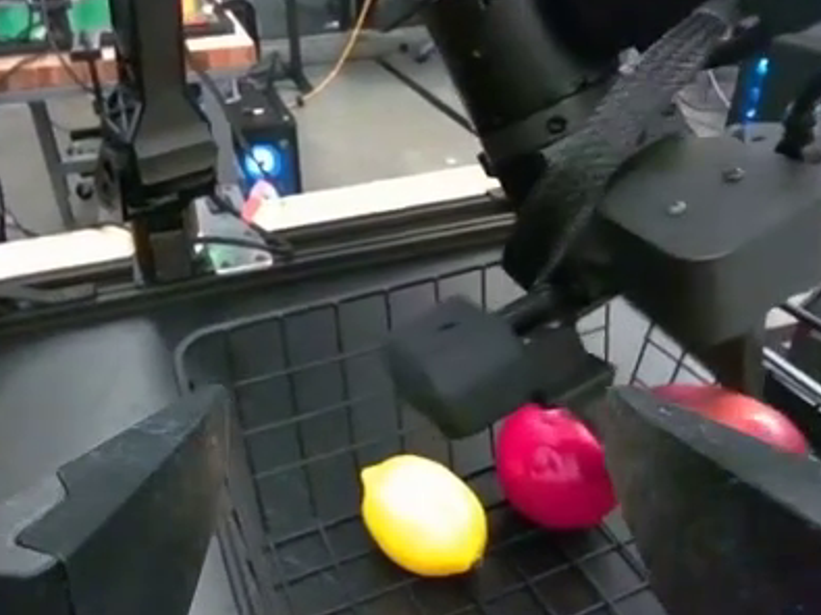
To line the hand up with the dark red apple at pixel (553,478), how far left or right, and how far up or down?
[A] 8 cm right, 14 cm up
[B] 8 cm left, 14 cm up
[C] 8 cm right, 14 cm down
[D] 8 cm left, 14 cm down
C
what's the forward distance to the dark red apple at pixel (553,478) from the fingertips along the gripper's axis
[A] 19 cm
[B] 27 cm
A
